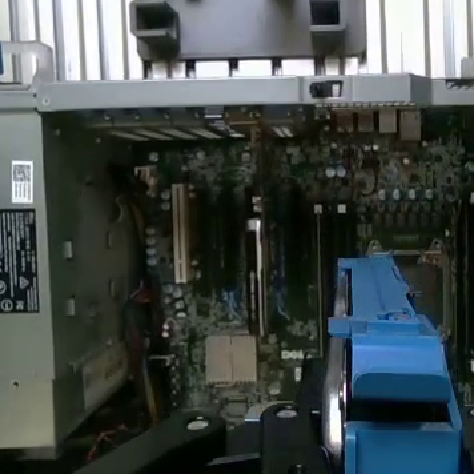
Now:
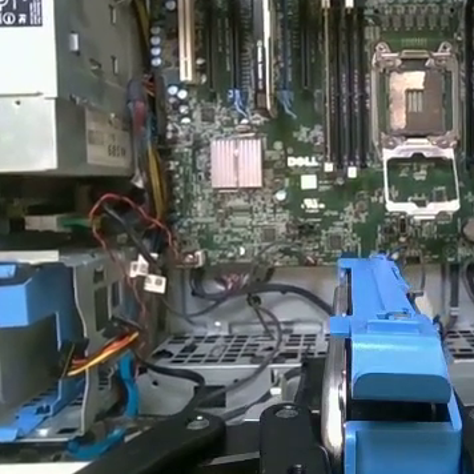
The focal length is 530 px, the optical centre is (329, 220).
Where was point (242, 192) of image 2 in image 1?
[238, 384]
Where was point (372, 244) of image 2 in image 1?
hidden
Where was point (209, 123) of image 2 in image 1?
[204, 317]
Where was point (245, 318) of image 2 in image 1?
out of view
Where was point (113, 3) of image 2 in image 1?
[109, 226]
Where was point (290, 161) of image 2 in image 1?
[284, 354]
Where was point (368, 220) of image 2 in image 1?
hidden
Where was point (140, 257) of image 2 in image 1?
hidden
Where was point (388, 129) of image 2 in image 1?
hidden
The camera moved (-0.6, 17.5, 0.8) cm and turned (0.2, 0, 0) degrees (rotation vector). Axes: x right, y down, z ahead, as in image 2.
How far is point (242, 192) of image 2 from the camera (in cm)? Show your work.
In image 1: (238, 384)
Lens distortion: small
Corrected for the turn = (238, 384) rotated by (-0.2, 0, 0) degrees = (238, 386)
Disparity in y = 386 - 192 = 194 px
Pixels from centre = 386 - 220 = 166 px
Depth = (focal length * move down - pixels from centre * move ahead) / disparity = (530 * 17.5 - 166 * 0.8) / 194 = (9275 - 132.8) / 194 = 9142.2 / 194 = 47.1 cm
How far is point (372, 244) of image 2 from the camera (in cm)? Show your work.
In image 1: hidden, so can't triangulate
Depth ≈ 47.2 cm
